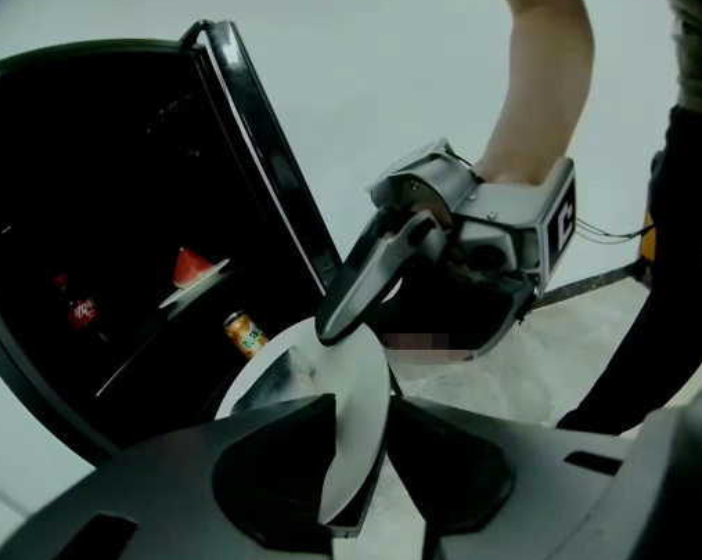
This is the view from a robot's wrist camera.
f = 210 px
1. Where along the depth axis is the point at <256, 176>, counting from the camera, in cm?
27.4
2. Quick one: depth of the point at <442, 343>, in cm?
11.8
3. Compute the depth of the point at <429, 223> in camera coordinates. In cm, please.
12.7
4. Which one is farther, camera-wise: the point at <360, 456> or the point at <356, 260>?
point at <356, 260>
